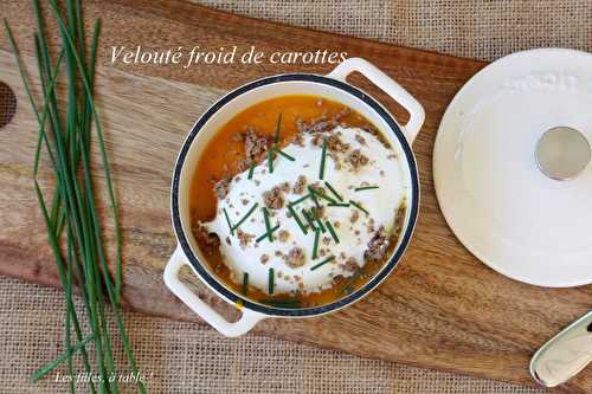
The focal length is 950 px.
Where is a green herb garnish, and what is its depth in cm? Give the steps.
Location: (78, 192)
Opposite edges: (53, 4), (100, 391)
Apparent size = √((100 - 53)² + (391 - 4)²) = 390 px
True size ≈ 17.4 cm
Distance from the camera = focal length · true size / apparent size = 950 · 17.4 / 390 = 42.4 cm
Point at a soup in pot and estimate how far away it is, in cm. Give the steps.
Location: (298, 202)
Opposite edges: (201, 250), (396, 153)
Apparent size = √((396 - 201)² + (250 - 153)²) = 218 px
True size ≈ 9.0 cm
Distance from the camera = focal length · true size / apparent size = 950 · 9.0 / 218 = 39.2 cm
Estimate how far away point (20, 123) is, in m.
0.427
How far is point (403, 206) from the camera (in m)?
0.395
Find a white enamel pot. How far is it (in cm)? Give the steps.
Location: (233, 108)
Opposite edges: (181, 299), (385, 75)
Apparent size = √((385 - 181)² + (299 - 75)²) = 303 px
True size ≈ 12.5 cm
Distance from the camera = focal length · true size / apparent size = 950 · 12.5 / 303 = 39.2 cm
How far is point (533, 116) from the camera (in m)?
0.423
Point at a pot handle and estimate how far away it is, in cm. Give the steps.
Location: (201, 304)
Opposite edges: (165, 267), (245, 333)
Apparent size = √((245 - 165)² + (333 - 267)²) = 104 px
True size ≈ 4.2 cm
Distance from the camera = focal length · true size / apparent size = 950 · 4.2 / 104 = 38.4 cm
